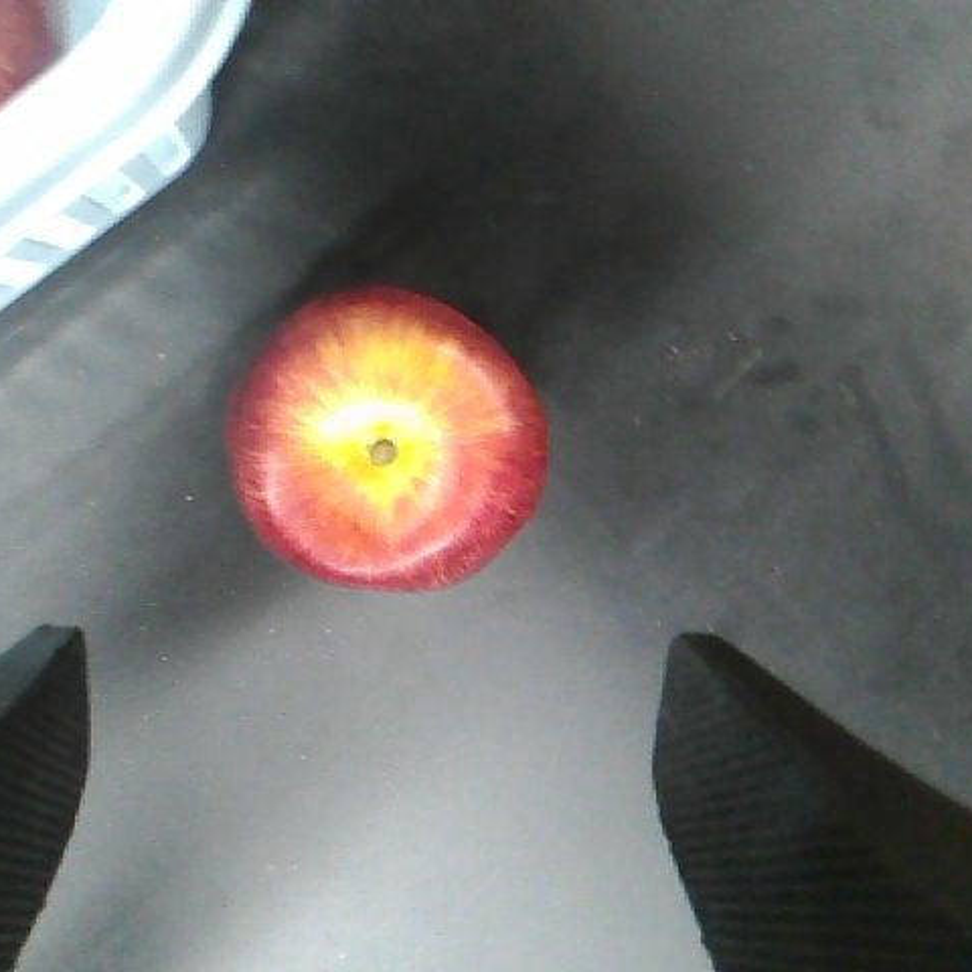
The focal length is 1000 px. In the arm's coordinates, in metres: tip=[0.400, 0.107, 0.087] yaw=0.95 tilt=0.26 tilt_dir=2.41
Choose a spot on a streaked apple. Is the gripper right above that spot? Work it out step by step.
Streaked apple: at (389, 434)
Spot straight below the gripper: (364, 525)
Error right in the image ≈ 0.006 m
Error up in the image ≈ 0.021 m
Image right, in the arm's axes = (cos(yaw), sin(yaw)) = (cos(0.95), sin(0.95)) = (0.582, 0.813)
Image up, in the arm's axes = (-sin(yaw), cos(yaw)) = (-0.813, 0.582)
Move = error right · image right + error up · image up = 0.006 · (0.582, 0.813) + 0.021 · (-0.813, 0.582) = (-0.014, 0.017) m
New position = tip + move = (0.400, 0.107) + (-0.014, 0.017) = (0.386, 0.124) m
Length of the move = √((-0.014)² + 0.017²) = 0.022 m
Lined up (within 0.02 m)? 0.022 ≥ 0.02, so no
